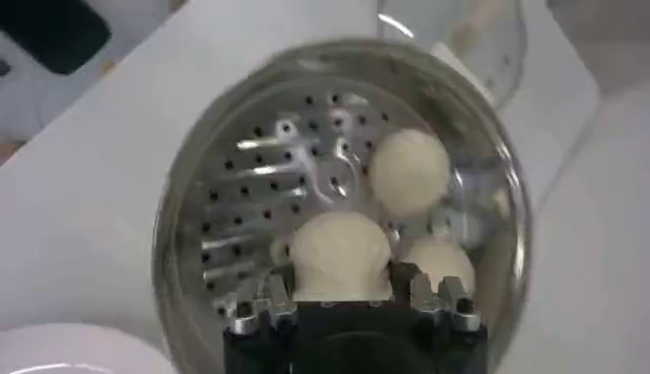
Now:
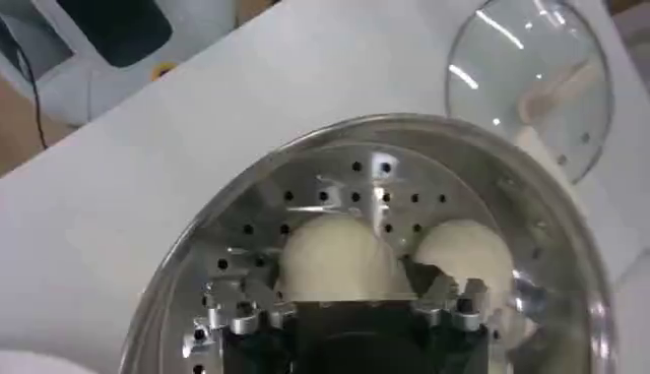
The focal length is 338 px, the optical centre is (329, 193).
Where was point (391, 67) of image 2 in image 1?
[327, 23]
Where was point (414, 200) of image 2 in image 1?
[362, 122]
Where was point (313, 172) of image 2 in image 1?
[273, 111]
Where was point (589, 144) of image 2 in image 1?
[511, 66]
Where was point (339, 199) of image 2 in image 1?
[299, 129]
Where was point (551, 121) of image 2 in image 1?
[475, 50]
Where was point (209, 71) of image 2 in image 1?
[162, 50]
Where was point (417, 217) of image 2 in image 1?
[368, 136]
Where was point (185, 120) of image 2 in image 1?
[149, 99]
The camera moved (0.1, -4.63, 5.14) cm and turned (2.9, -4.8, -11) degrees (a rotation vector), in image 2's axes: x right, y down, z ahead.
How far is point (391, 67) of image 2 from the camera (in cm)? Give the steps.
Match in image 1: (327, 23)
Lens distortion: small
With the camera's turn undone = (327, 23) rotated by (-2.9, 4.8, 11) degrees = (385, 48)
Disparity in y = 48 − 67 = -19 px
Pixels from centre = 48 − 193 = -145 px
Depth = (focal length × move down − pixels from centre × move ahead) ÷ disparity = (338 × (-4.63) − (-145) × 5.14) ÷ (-19) = (-1564.94 − (-745.3)) ÷ (-19) = -819.64 ÷ (-19) = 43.1 cm
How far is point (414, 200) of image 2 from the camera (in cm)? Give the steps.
Match in image 1: (362, 122)
Lens distortion: small
With the camera's turn undone = (362, 122) rotated by (-2.9, 4.8, 11) degrees = (402, 149)
Disparity in y = 149 − 200 = -51 px
Pixels from centre = 149 − 193 = -44 px
Depth = (focal length × move down − pixels from centre × move ahead) ÷ disparity = (338 × (-4.63) − (-44) × 5.14) ÷ (-51) = (-1564.94 − (-226.16)) ÷ (-51) = -1338.78 ÷ (-51) = 26.3 cm
